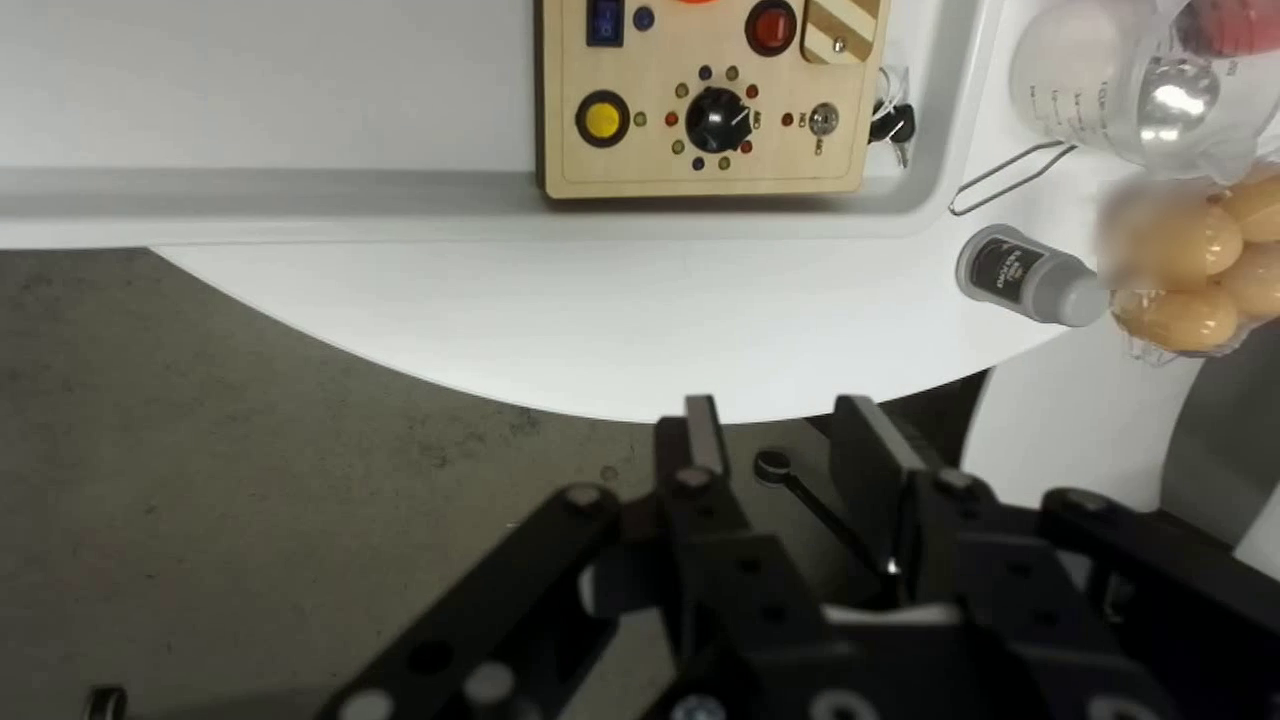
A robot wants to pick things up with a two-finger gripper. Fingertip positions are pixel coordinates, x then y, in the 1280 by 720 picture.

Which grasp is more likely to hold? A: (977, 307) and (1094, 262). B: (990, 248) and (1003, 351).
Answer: A

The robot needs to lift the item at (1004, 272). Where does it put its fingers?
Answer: [[1002, 327], [1070, 231]]

